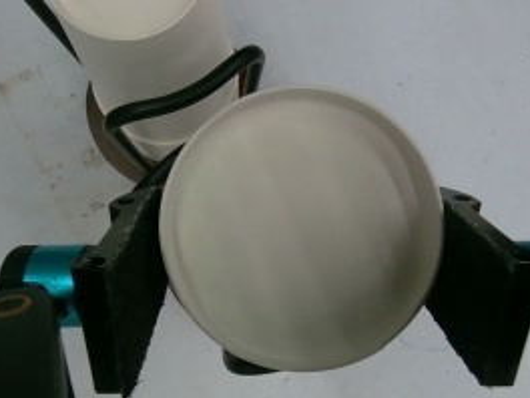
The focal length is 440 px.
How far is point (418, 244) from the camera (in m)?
0.094
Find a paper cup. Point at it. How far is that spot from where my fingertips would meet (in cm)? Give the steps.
Where the fingertips would meet: at (288, 266), depth ≈ 11.2 cm
Paper cup: at (304, 218), depth ≈ 9.5 cm
Ahead = object depth − fingertip depth = 9.5 − 11.2 = -1.7 cm
Right of the fingertips ≈ 0.2 cm
Down from the fingertips ≈ -1.1 cm
Distance = √(ahead² + right² + down²) = √((-1.7)² + 0.2² + (-1.1)²) = 2.0 cm
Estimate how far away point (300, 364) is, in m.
0.094
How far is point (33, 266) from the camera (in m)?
0.082
